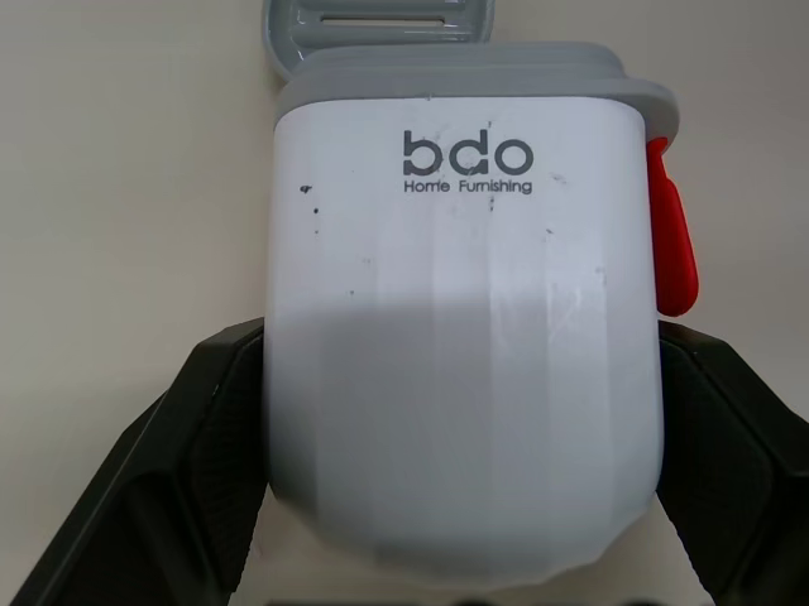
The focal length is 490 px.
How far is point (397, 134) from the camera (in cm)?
7.4
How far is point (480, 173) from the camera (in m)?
0.072
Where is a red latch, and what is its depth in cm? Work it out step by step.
Position in the image: (670, 239)
Endpoints: (666, 140), (679, 316)
Size in the image = √((679 - 666)² + (316 - 140)²) = 176 px
Physical size ≈ 3.1 cm
Depth = focal length · physical size / size in the image = 490 · 3.1 / 176 = 8.6 cm
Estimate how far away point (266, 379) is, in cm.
7.5
